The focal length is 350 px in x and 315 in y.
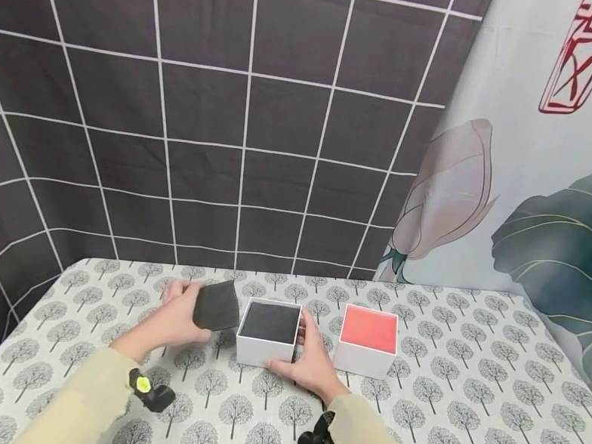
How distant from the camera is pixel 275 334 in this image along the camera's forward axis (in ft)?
1.972

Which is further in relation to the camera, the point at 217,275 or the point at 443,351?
the point at 217,275

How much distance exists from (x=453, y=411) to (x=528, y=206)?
44.6cm

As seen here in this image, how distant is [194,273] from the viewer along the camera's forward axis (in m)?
0.740

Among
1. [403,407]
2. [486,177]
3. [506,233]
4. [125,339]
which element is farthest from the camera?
[506,233]

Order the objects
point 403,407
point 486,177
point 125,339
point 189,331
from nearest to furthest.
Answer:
point 125,339 < point 189,331 < point 403,407 < point 486,177

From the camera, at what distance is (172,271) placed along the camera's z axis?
2.431 ft

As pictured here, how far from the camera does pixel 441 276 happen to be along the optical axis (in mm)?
766

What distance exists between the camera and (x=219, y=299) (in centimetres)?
56.2

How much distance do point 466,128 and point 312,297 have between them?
0.443m

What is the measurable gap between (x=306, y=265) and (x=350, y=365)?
256 millimetres

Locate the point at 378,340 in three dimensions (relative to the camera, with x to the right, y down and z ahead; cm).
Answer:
(13.0, 21.0, 54.7)

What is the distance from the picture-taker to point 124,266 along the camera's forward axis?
2.410ft

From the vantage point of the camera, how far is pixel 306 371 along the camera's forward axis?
1.708 feet

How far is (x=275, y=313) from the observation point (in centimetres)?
60.2

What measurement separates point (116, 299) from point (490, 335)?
72.6 centimetres

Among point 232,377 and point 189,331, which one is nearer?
point 189,331

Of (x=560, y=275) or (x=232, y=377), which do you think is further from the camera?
(x=560, y=275)

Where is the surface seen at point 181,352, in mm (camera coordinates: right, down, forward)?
(-192, 243, 583)

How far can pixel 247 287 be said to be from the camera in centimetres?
73.2

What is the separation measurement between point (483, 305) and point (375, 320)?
321 millimetres

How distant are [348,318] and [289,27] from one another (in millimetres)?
488

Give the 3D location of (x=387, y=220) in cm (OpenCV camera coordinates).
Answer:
(17.6, -0.3, 67.7)
